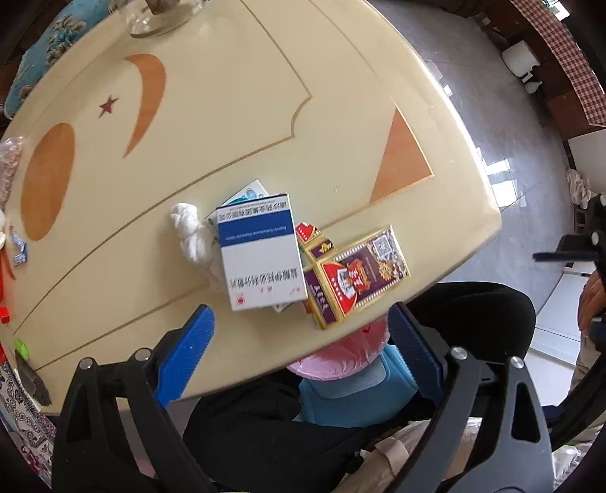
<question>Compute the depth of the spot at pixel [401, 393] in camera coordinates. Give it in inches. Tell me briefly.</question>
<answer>The camera is 18.4 in from the spot at pixel [401, 393].</answer>
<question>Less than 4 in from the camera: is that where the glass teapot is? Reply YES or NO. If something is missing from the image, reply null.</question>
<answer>null</answer>
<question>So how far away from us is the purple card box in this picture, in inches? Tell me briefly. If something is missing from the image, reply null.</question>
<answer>Looks like 8.1 in.</answer>
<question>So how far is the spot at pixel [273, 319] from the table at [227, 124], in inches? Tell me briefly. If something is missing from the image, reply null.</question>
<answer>It comes to 8.3 in.</answer>
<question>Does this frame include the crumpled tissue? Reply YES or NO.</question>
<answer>YES.</answer>
